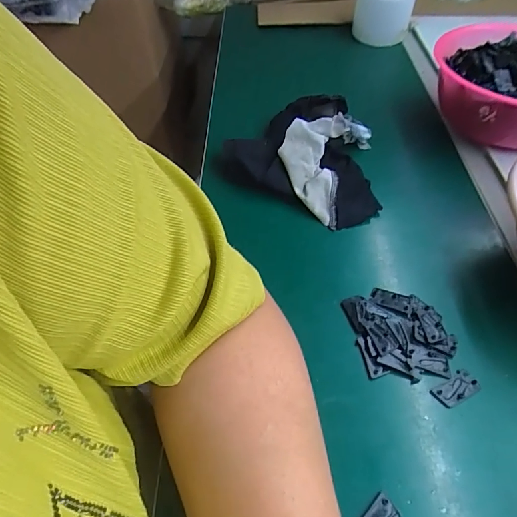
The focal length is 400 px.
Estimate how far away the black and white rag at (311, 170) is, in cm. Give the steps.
Opposite edges: (222, 145), (369, 145)
True size: about 16.0 cm
Apparent size = 369 - 222 = 147 px
Distance = focal length * true size / apparent size = 400 * 16.0 / 147 = 43.5 cm
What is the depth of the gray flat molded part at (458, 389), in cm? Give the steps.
Opposite edges: (438, 401), (472, 377)
True size: about 3.1 cm
Apparent size = sqrt((472 - 438)^2 + (401 - 377)^2) = 42 px
Distance = focal length * true size / apparent size = 400 * 3.1 / 42 = 29.5 cm
